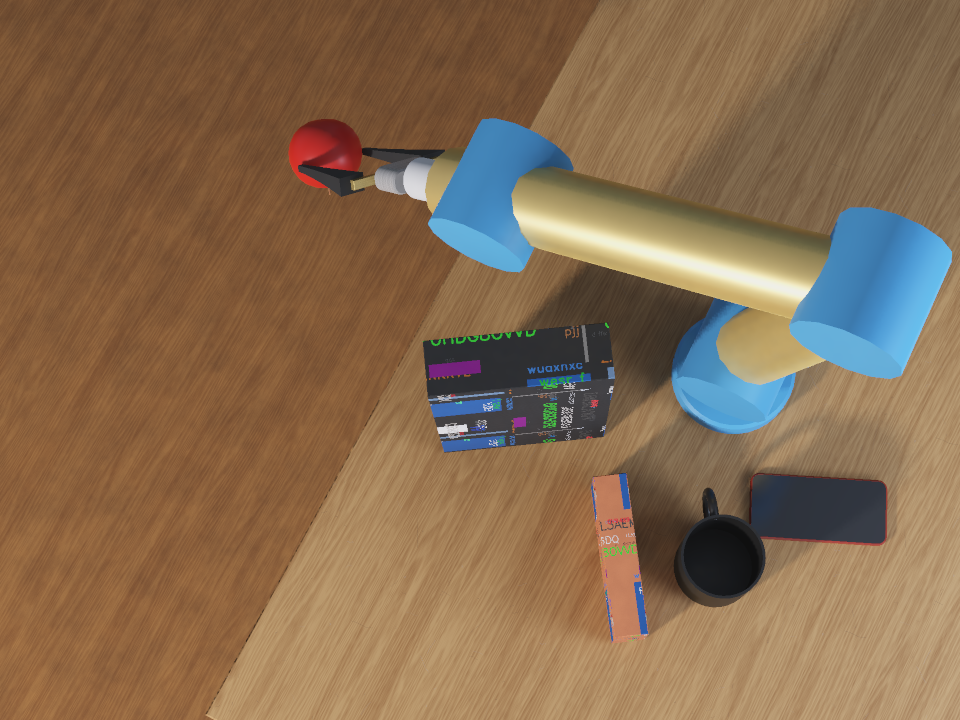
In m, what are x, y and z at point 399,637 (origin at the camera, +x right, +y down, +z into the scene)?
(-0.091, 0.313, 1.894)

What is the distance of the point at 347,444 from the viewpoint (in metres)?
2.849

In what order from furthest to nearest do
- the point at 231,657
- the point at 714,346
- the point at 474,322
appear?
the point at 231,657
the point at 474,322
the point at 714,346

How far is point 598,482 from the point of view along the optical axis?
6.043ft

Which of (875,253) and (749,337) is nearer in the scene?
(875,253)

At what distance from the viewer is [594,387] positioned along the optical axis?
5.506 ft

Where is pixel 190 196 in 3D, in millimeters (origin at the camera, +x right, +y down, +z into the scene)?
(-511, -289, 2964)

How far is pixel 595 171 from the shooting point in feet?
6.616

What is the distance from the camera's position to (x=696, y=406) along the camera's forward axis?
6.263 ft

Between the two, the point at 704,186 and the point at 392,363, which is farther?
the point at 392,363

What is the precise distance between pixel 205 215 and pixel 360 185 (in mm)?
1243

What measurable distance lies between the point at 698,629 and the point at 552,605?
6.53 inches

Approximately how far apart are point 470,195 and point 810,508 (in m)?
0.576

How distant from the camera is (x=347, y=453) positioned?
9.336ft

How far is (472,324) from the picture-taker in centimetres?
197.7

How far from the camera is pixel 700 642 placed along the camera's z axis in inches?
74.05

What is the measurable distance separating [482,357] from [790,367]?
1.008ft
